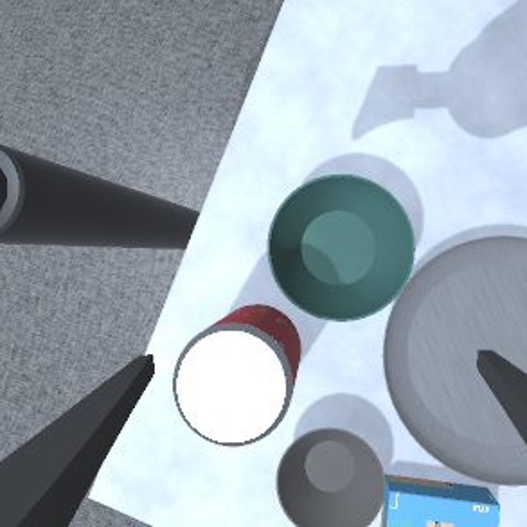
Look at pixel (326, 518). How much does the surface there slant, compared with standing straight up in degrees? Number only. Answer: 35
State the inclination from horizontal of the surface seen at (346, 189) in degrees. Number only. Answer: 66
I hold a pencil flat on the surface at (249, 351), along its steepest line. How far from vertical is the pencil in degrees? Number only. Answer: 90
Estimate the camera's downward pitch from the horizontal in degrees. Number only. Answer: 82
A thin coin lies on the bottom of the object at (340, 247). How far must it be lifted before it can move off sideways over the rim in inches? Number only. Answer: 2
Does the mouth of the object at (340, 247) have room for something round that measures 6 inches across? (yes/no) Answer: No
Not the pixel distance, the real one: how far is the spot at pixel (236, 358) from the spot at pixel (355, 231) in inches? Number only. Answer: 6
